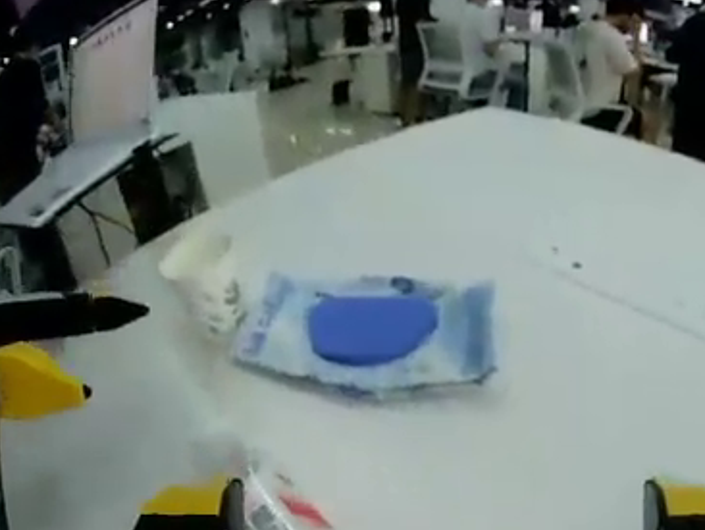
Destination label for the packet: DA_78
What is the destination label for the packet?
DA_78

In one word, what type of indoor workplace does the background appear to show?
Office

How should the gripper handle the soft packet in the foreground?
Grip it gently without squeezing hard

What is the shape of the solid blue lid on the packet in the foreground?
A rounded oval

Measure the straight-line distance from the white worktop @ [621, 218] to the spot at pixel [303, 297]. (in inches)
Close to 15.9 inches.

How far away from the viewer does the white worktop @ [621, 218] sit? (in inches)
Approximately 17.4 inches.

